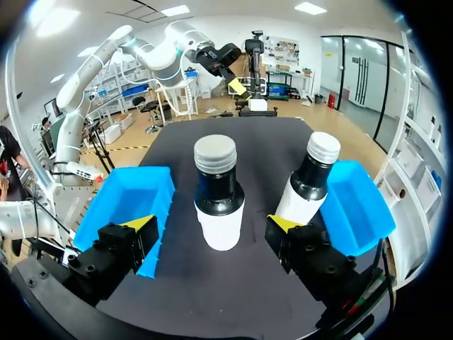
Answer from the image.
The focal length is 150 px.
Query: If someone pokes the right side of the bottle at (306, 189) from the camera's perspective, does it slide closer or farther with respect to the cap at (214, 150)?
Result: closer
Query: Interpolating halfway from the bottle at (306, 189) toward the cap at (214, 150), is the new point to the left or right of where you started?
Result: left
